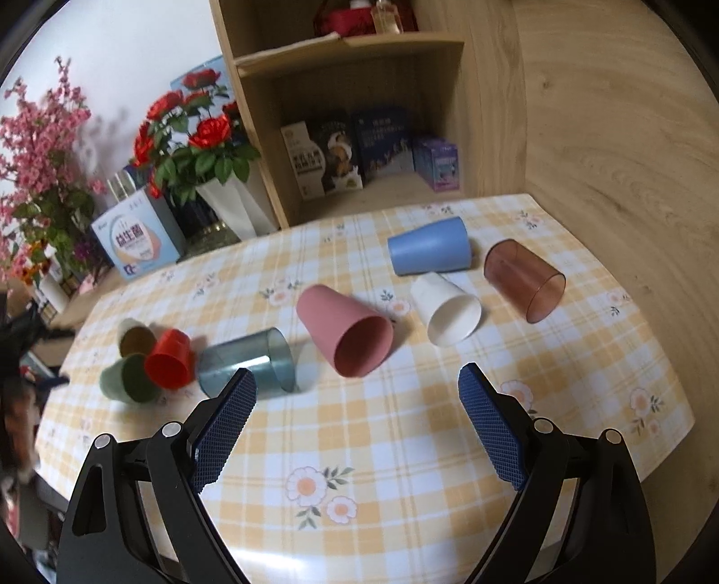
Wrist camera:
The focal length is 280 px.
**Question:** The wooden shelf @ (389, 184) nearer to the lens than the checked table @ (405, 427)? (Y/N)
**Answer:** N.

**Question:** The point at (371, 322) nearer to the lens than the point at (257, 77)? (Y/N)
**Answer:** Y.

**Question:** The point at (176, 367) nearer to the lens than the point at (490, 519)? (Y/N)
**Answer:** N.

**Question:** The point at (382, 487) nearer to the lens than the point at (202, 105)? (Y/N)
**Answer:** Y.

